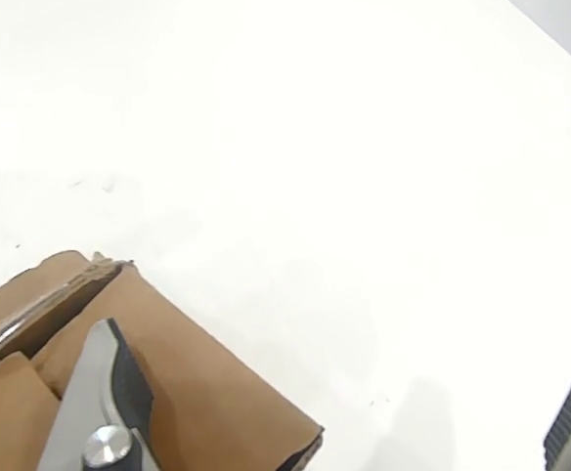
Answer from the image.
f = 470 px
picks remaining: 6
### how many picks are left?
6 picks

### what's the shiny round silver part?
a pivot screw or bolt head

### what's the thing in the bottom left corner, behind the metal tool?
a brown cardboard box

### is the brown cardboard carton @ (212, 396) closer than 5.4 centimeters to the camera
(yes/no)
no

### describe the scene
A brown cardboard box with open flaps sits at the lower left on a bright white surface. A grey and black metal tool with a round silver pivot is in front of it. Most of the surface is empty apart from a few faint marks, and part of a dark ridged object shows at the right edge.

